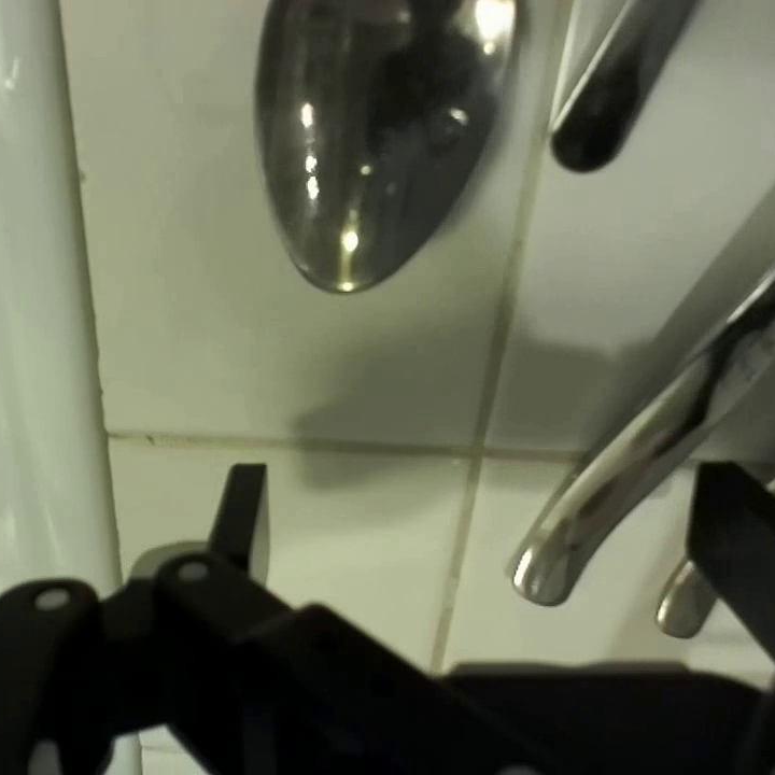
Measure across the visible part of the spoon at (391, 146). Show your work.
Real span ≈ 3.4 cm
Edges: (259, 146), (483, 146)
Span in the image = 483 − 259 = 224 px
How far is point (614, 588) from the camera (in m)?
0.194
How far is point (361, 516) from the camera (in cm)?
18.2
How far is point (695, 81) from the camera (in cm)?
12.9
